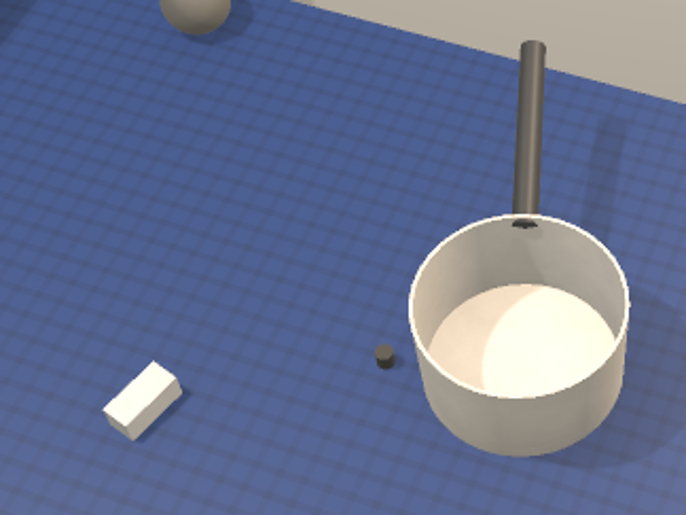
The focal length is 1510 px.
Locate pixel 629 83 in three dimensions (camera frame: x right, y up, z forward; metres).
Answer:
(0.359, 0.219, 1.867)

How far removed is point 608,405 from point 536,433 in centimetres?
7.1

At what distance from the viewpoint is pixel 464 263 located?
1.23 meters

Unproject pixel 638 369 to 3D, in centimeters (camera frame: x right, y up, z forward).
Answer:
(24.0, -9.2, 121.3)

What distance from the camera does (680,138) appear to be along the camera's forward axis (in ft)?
4.42

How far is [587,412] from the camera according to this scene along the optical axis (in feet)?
3.78

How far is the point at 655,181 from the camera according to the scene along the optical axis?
1323mm

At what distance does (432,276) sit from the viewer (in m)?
1.21

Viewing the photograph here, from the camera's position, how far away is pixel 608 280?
1.19m

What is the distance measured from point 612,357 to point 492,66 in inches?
15.89

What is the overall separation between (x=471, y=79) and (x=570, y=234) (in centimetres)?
27.7

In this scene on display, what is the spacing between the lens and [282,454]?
1.21m

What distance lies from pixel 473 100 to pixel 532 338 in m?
0.27

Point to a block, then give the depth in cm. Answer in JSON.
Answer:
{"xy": [142, 401], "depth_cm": 123.1}

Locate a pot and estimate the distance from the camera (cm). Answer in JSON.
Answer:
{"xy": [521, 314], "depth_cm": 125.4}

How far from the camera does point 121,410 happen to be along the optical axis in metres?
1.23
